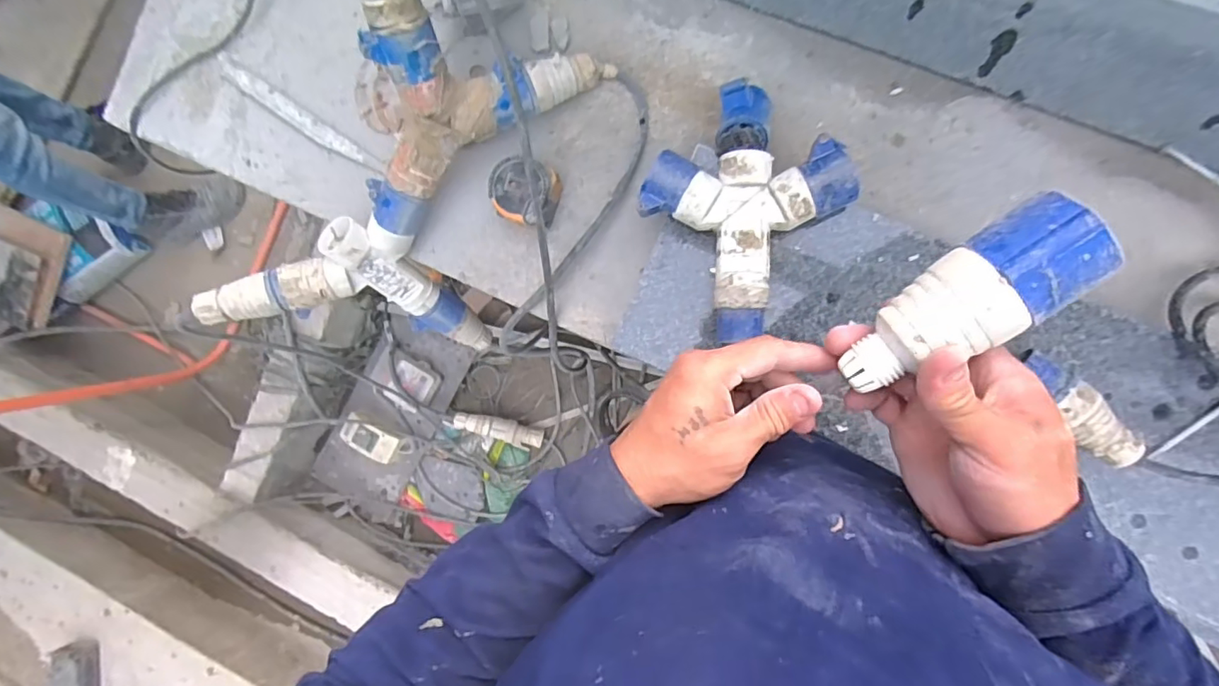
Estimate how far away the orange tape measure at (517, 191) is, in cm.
60.0
